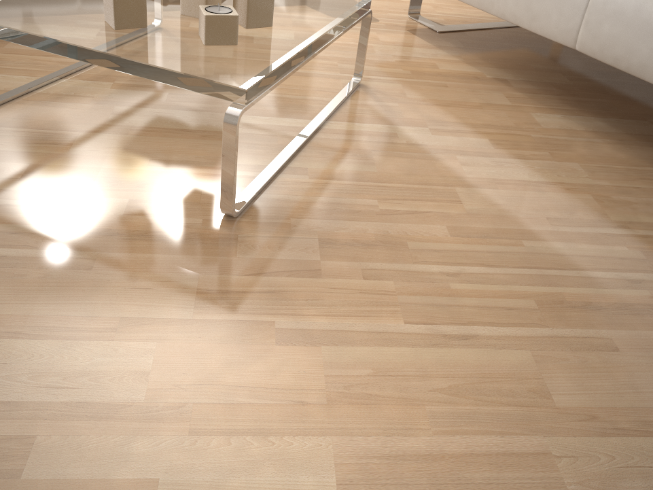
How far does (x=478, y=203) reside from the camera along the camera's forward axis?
1230 mm

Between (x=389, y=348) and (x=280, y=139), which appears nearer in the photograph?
(x=389, y=348)

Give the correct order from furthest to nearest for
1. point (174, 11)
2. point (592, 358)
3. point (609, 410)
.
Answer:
point (174, 11)
point (592, 358)
point (609, 410)

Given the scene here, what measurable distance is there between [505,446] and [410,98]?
107 cm

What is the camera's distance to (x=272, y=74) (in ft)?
3.39

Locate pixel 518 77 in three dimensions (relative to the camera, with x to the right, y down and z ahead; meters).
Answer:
(0.62, -0.54, 1.87)

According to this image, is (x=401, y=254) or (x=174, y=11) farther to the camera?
(x=174, y=11)

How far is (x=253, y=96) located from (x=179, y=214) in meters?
0.26

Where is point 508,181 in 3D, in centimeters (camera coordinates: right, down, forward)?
(41, -14, 132)

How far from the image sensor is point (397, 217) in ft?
3.79

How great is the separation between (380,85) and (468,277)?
826mm

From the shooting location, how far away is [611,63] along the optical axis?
1.46 metres

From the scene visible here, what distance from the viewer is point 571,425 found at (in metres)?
0.82

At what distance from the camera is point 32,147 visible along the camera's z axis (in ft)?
3.95

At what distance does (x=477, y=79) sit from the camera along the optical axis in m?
1.81

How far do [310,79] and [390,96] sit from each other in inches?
9.2

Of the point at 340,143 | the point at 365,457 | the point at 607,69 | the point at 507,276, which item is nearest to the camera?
the point at 365,457

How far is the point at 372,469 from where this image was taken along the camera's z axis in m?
0.74

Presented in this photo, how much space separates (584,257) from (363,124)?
606 mm

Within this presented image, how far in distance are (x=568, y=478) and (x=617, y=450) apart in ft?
0.29

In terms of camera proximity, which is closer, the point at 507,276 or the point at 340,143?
the point at 507,276

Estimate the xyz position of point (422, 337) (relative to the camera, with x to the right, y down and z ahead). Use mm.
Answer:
(142, 134, 915)

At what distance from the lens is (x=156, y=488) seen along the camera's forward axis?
2.27 feet
